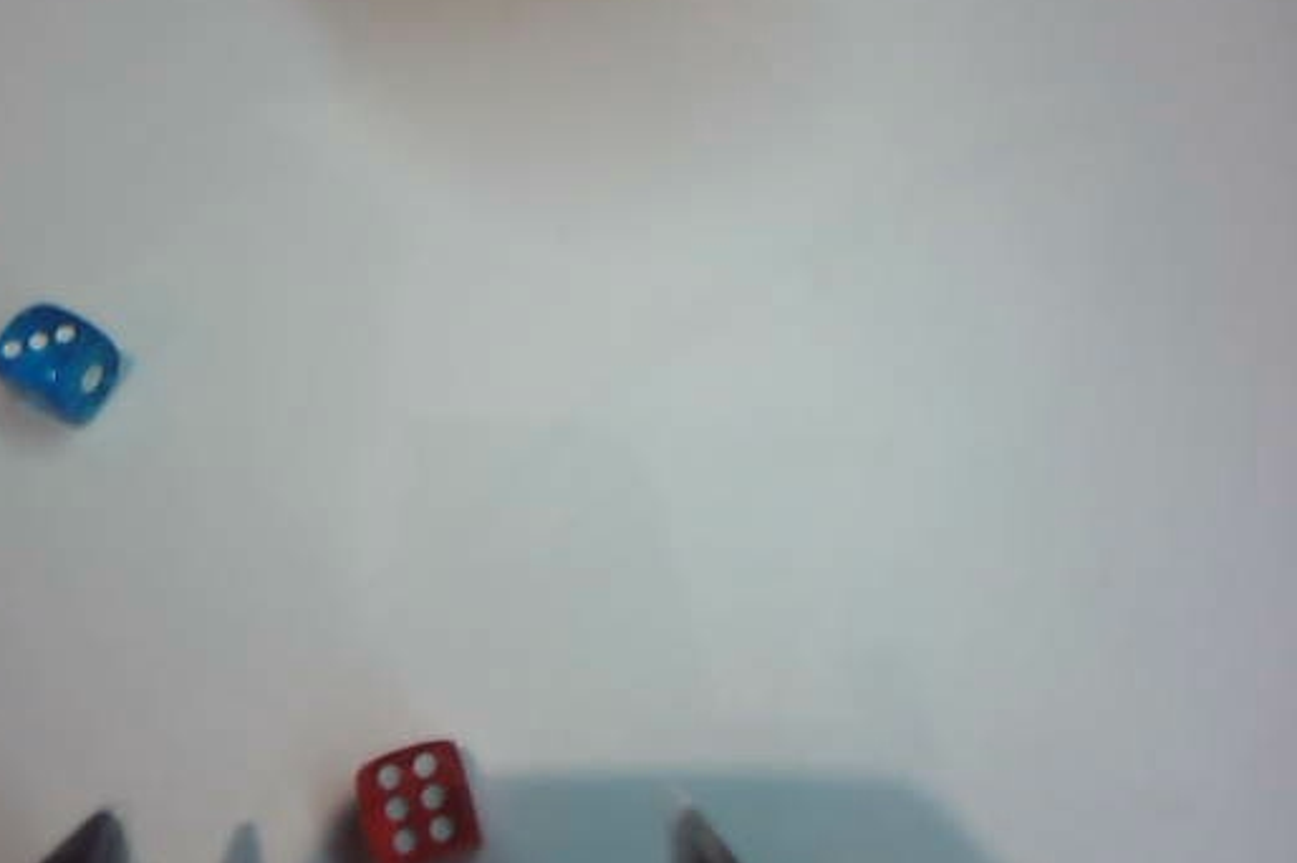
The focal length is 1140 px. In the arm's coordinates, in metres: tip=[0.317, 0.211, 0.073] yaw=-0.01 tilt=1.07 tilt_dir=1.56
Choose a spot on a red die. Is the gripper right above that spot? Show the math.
Red die: at (415, 796)
Where the gripper would land: (418, 852)
Error right in the image ≈ -0.001 m
Error up in the image ≈ 0.006 m
Image right, in the arm's axes = (cos(yaw), sin(yaw)) = (cos(-0.01), sin(-0.01)) = (1.000, -0.010)
Image up, in the arm's axes = (-sin(yaw), cos(yaw)) = (0.010, 1.000)
Move = error right · image right + error up · image up = -0.001 · (1.000, -0.010) + 0.006 · (0.010, 1.000) = (-0.001, 0.006) m
Target = tip + move = (0.317, 0.211) + (-0.001, 0.006) = (0.316, 0.217) m
Distance to move = √((-0.001)² + 0.006²) = 0.006 m
Lined up (within 0.02 m)? 0.006 < 0.02, so yes
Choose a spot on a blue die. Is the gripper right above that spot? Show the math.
Blue die: at (54, 359)
Where the gripper would land: (418, 852)
Error right in the image ≈ -0.051 m
Error up in the image ≈ 0.057 m
Image right, in the arm's axes = (cos(yaw), sin(yaw)) = (cos(-0.01), sin(-0.01)) = (1.000, -0.010)
Image up, in the arm's axes = (-sin(yaw), cos(yaw)) = (0.010, 1.000)
Move = error right · image right + error up · image up = -0.051 · (1.000, -0.010) + 0.057 · (0.010, 1.000) = (-0.050, 0.058) m
Target = tip + move = (0.317, 0.211) + (-0.050, 0.058) = (0.267, 0.269) m
Distance to move = √((-0.050)² + 0.058²) = 0.077 m
Lined up (within 0.02 m)? 0.077 ≥ 0.02, so no
